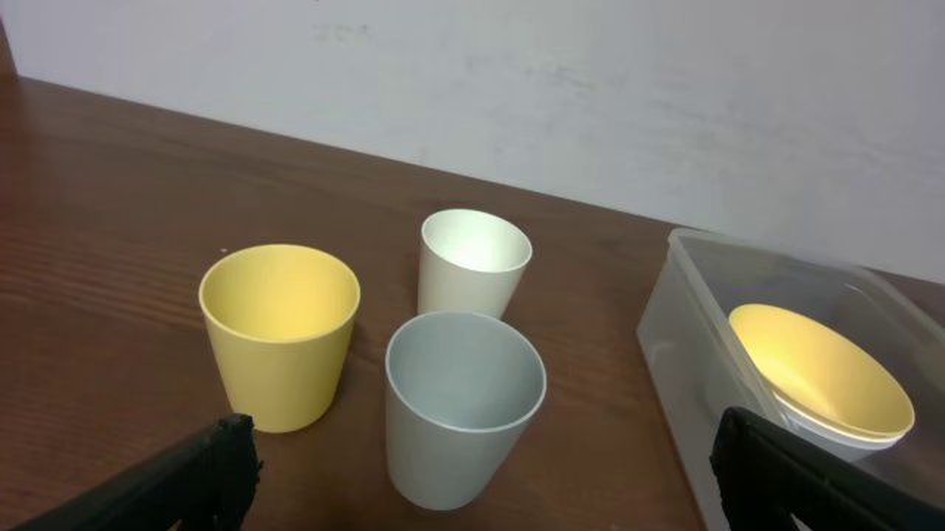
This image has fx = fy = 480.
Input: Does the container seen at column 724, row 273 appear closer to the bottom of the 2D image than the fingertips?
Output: Nope.
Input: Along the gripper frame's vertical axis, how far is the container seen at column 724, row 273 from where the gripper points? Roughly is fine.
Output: 0.10 meters down.
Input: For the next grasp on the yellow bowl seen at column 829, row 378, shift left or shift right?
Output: Right.
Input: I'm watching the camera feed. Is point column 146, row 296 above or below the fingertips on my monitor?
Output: Above.
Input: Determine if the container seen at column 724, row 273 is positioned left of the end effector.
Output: Nope.
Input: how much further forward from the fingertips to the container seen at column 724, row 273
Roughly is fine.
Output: Approx. 0.27 meters.
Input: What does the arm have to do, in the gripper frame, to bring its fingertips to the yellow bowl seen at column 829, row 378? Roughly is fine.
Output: 0.26 meters to the right, 0.16 meters down, 0.21 meters forward.
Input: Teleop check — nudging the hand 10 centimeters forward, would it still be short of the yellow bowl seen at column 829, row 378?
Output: Yep.
